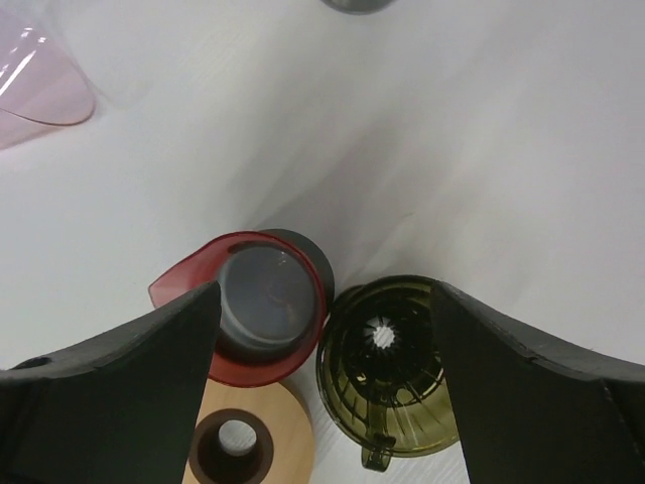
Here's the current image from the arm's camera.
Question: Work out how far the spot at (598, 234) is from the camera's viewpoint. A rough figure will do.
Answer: 32 centimetres.

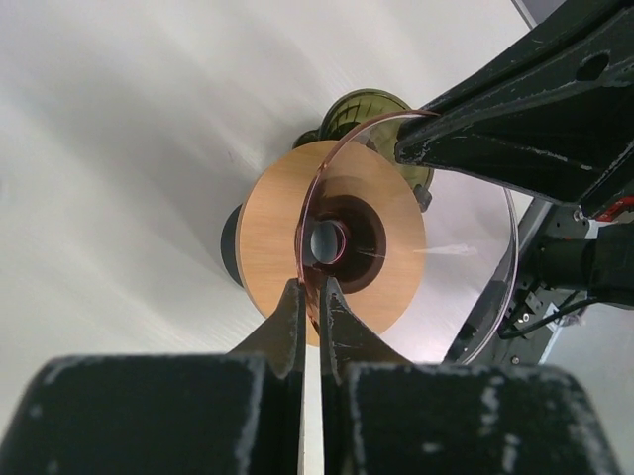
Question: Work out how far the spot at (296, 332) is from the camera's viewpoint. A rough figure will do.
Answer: 9 centimetres.

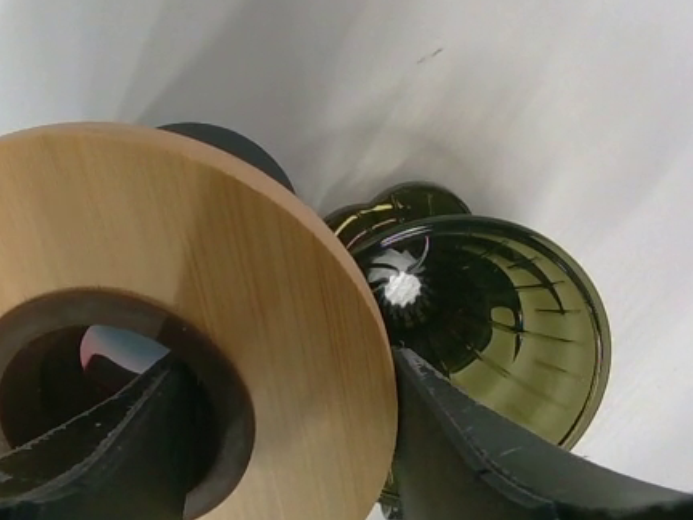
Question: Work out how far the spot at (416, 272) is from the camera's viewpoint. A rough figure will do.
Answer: 28 centimetres.

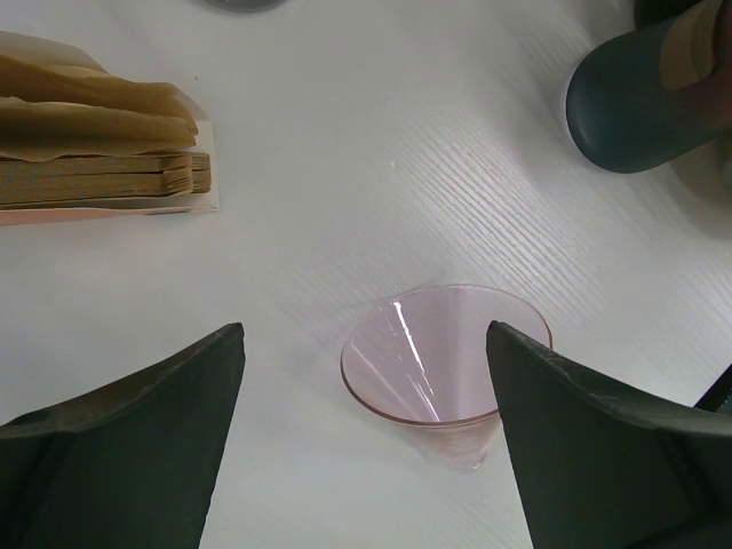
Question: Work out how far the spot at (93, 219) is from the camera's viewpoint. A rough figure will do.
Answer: 26 centimetres.

